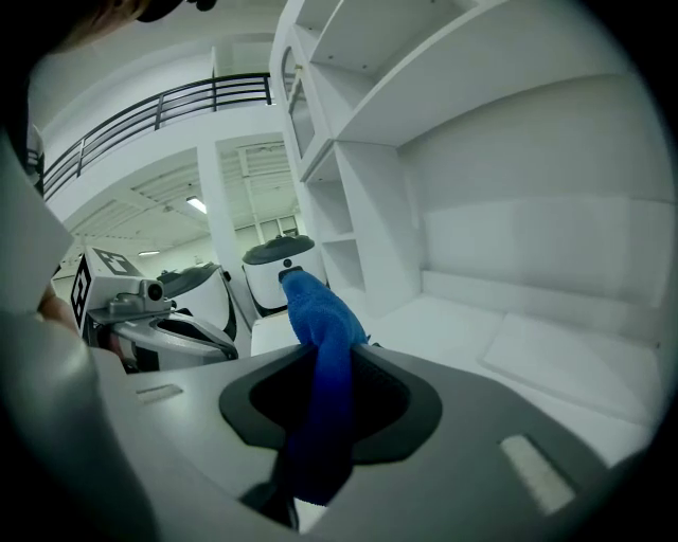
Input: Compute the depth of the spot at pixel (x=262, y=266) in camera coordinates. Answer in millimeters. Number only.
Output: 911
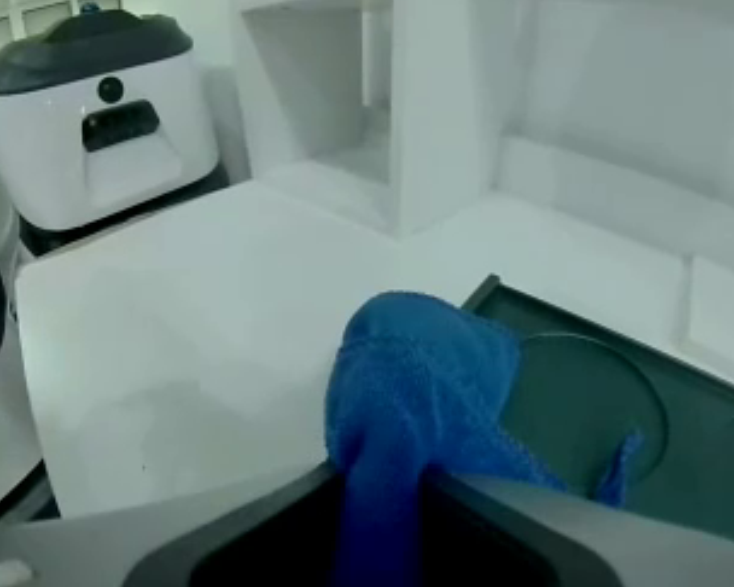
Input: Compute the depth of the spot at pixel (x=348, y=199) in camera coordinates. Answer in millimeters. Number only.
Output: 467
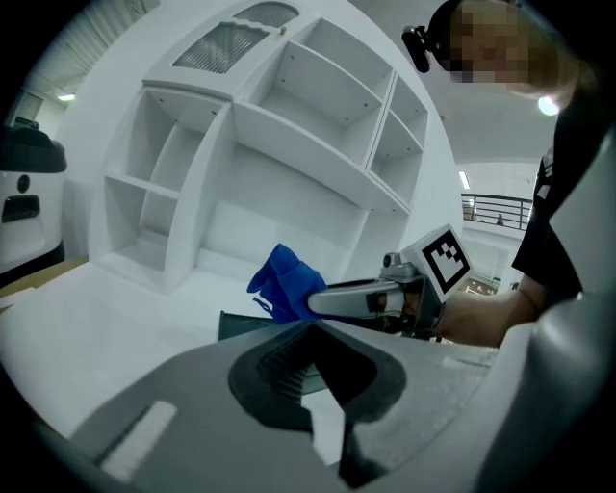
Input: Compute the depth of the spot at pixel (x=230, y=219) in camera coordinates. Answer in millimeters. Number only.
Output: 526
